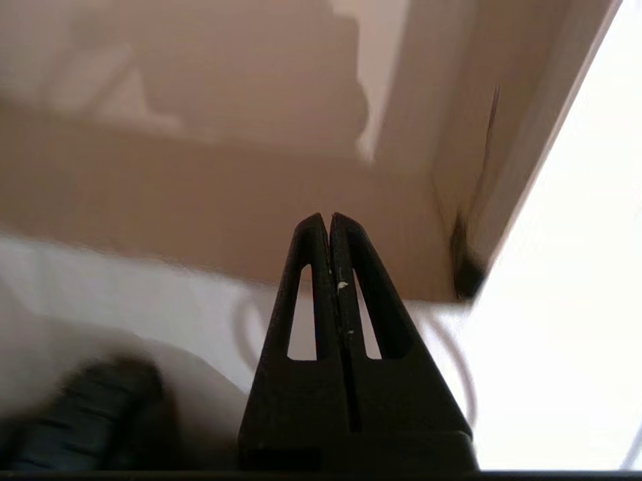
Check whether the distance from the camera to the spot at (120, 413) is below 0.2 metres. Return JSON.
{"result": false}

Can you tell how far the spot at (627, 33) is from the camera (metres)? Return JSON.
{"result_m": 0.225}

